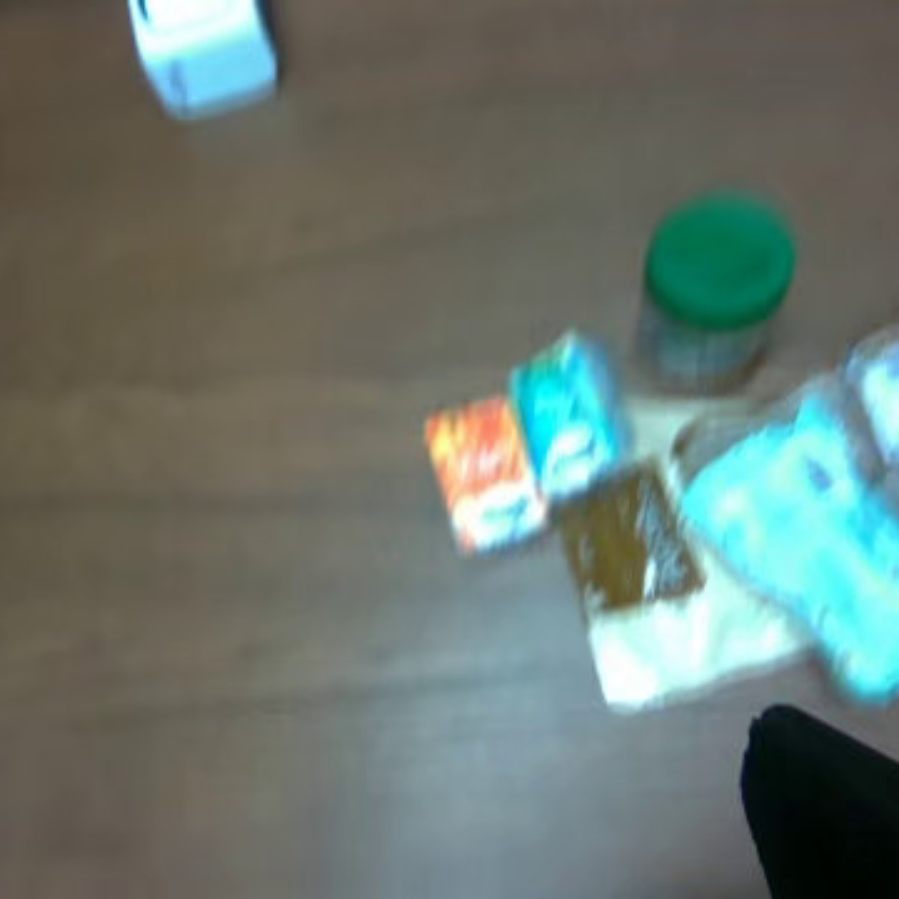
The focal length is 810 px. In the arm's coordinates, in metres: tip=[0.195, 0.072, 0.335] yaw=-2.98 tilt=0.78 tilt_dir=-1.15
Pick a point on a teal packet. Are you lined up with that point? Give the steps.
Teal packet: pixel (563, 385)
Where the gripper would land if lowered vertically: (525, 722)
Offset right in the image ≈ 0.030 m
Offset up in the image ≈ 0.166 m
Image right, in the arm's axes = (cos(yaw), sin(yaw)) = (cos(-2.98), sin(-2.98)) = (-0.987, -0.161)
Image up, in the arm's axes = (-sin(yaw), cos(yaw)) = (0.161, -0.987)
Move = offset right × image right + offset up × image up = 0.030 × (-0.987, -0.161) + 0.166 × (0.161, -0.987) = (-0.003, -0.169) m
Target = tip + move = (0.195, 0.072) + (-0.003, -0.169) = (0.192, -0.097) m
Distance to move = √((-0.003)² + (-0.169)²) = 0.169 m
Lined up (within 0.02 m)? 0.169 ≥ 0.02, so no
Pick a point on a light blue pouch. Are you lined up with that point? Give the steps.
Light blue pouch: pixel (807, 533)
Where the gripper would land if lowered vertically: (525, 722)
Offset right in the image ≈ 0.131 m
Offset up in the image ≈ 0.082 m
Image right, in the arm's axes = (cos(yaw), sin(yaw)) = (cos(-2.98), sin(-2.98)) = (-0.987, -0.161)
Image up, in the arm's axes = (-sin(yaw), cos(yaw)) = (0.161, -0.987)
Move = offset right × image right + offset up × image up = 0.131 × (-0.987, -0.161) + 0.082 × (0.161, -0.987) = (-0.116, -0.102) m
Target = tip + move = (0.195, 0.072) + (-0.116, -0.102) = (0.079, -0.030) m
Distance to move = √((-0.116)² + (-0.102)²) = 0.154 m
Lined up (within 0.02 m)? 0.154 ≥ 0.02, so no
